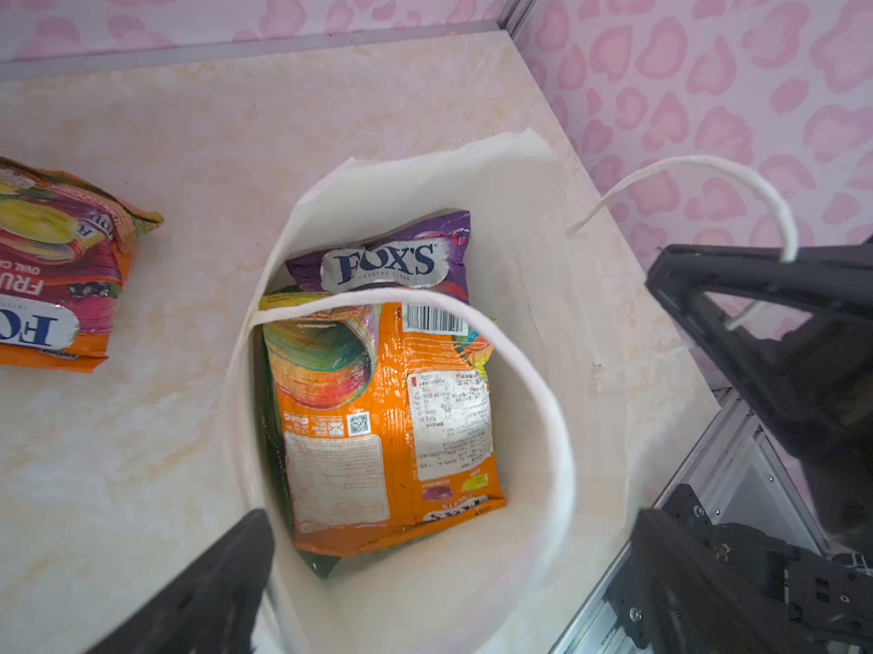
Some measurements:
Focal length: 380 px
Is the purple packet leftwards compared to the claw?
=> yes
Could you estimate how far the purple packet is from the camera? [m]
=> 0.242 meters
